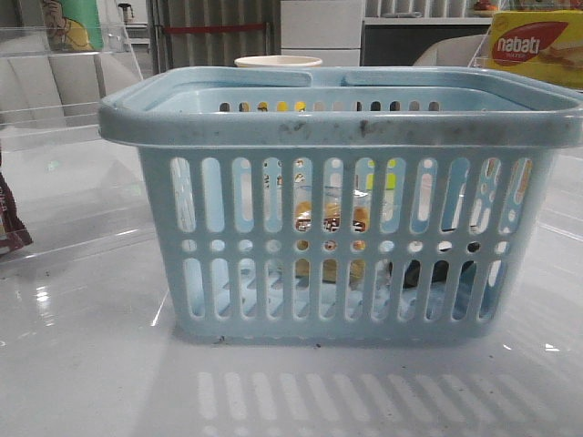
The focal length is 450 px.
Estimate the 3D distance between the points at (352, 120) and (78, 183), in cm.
55.5
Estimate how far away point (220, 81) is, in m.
0.454
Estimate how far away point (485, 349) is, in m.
0.342
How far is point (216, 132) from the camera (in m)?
0.248
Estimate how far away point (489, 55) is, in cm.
65.2
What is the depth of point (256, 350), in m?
0.343
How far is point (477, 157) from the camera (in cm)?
27.1
